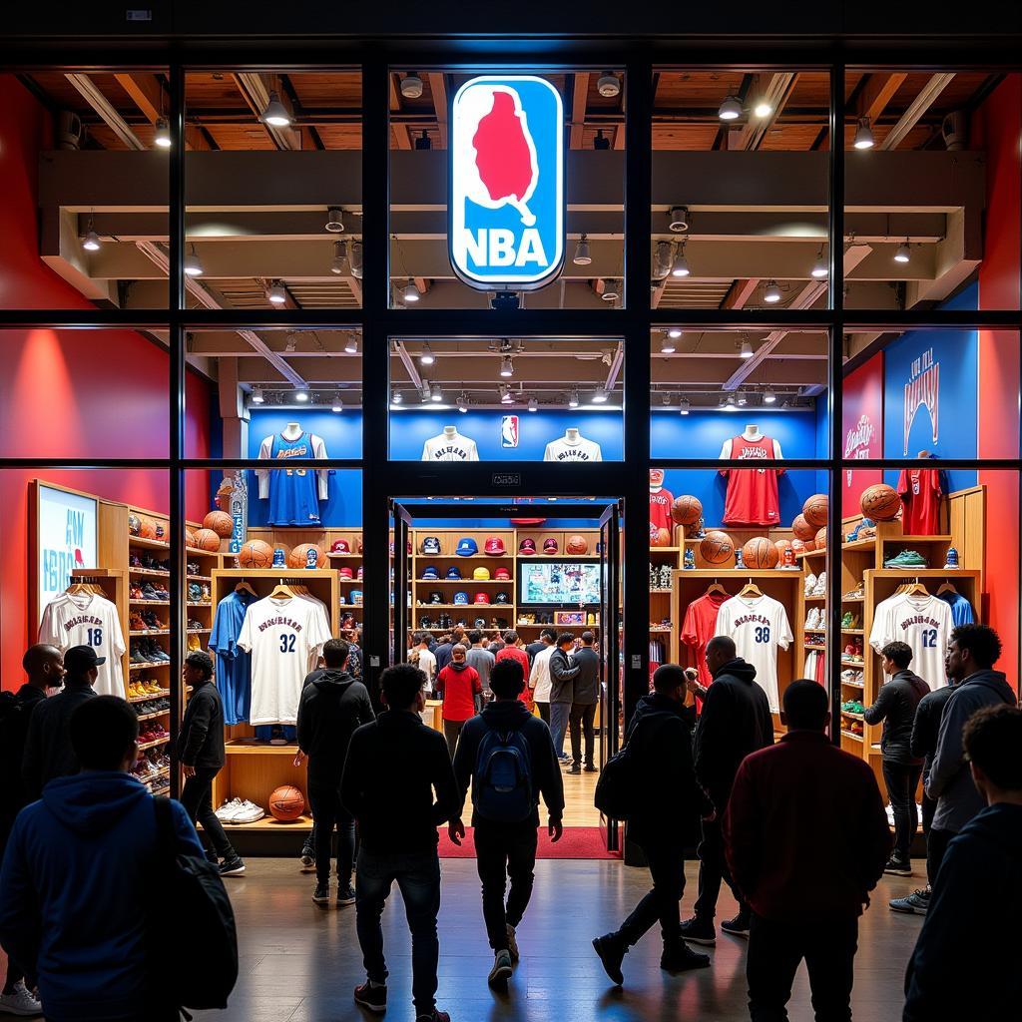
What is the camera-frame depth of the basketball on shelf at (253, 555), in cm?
860.9
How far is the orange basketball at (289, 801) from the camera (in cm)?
751.2
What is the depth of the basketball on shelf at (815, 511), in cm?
956.2
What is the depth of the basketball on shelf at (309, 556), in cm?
1023.8
